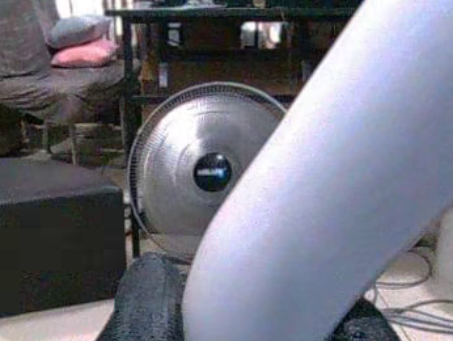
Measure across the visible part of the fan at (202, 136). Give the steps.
Physical size ≈ 39.5 cm
Endpoints: (143, 228), (236, 84)
Apparent size = √((236 − 143)² + (228 − 84)²) = 171 px
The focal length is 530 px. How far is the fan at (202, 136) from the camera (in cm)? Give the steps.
Distance from the camera = focal length × physical size / apparent size = 530 × 39.5 / 171 = 122.4 cm
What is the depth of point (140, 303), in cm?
7.7
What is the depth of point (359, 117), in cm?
6.3
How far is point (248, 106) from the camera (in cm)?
116.6
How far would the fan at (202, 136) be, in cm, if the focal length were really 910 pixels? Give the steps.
Distance from the camera = focal length × physical size / apparent size = 910 × 39.5 / 171 = 210.2 cm
